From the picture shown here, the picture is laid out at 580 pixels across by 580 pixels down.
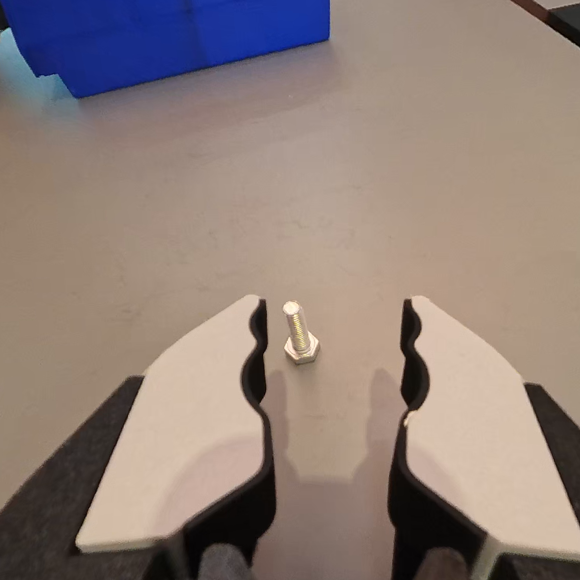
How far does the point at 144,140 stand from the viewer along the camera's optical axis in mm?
397

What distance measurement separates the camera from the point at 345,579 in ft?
0.505

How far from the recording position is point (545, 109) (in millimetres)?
336

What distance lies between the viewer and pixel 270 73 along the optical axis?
445 millimetres

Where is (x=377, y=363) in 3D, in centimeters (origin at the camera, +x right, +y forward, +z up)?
(4.7, 21.4, -4.0)

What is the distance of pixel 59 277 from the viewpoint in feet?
0.977

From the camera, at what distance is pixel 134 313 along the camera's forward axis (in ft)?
0.875

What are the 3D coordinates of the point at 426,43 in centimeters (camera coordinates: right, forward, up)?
(14.1, 43.9, 24.2)

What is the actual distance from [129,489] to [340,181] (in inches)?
10.98

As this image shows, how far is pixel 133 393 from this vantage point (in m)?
0.090

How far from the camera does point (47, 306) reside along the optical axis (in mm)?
283

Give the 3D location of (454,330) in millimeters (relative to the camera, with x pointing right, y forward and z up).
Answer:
(43, 105, -11)

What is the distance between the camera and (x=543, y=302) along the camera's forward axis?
0.722ft
